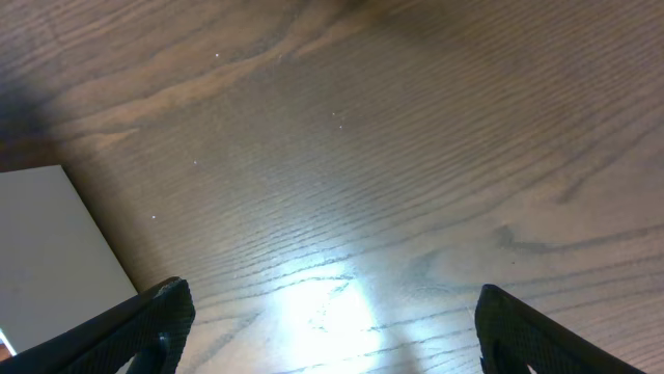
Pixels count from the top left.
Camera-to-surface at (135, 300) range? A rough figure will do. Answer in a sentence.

The depth is 77 millimetres.

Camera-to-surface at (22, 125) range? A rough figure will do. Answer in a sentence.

The depth is 279 millimetres.

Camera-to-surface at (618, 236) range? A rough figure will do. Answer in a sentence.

The depth is 257 millimetres.

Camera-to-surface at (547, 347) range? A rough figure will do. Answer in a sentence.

The depth is 63 millimetres.

